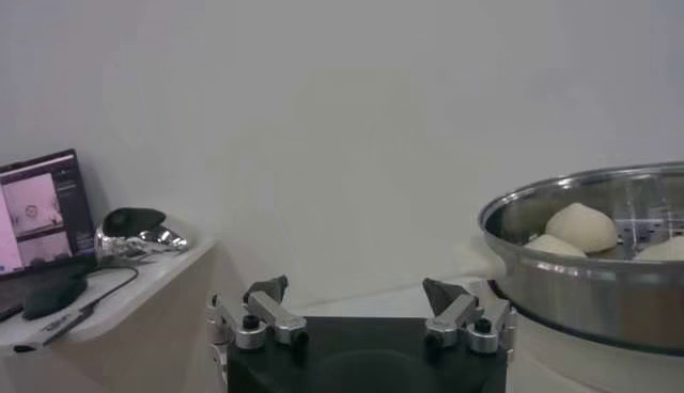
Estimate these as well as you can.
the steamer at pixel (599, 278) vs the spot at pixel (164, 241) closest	the steamer at pixel (599, 278)
